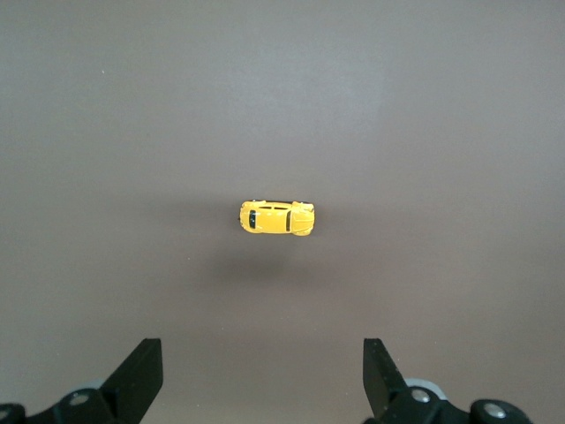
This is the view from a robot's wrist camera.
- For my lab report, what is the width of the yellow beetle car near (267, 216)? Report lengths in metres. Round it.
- about 0.04 m
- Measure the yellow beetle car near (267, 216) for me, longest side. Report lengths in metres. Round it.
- about 0.10 m
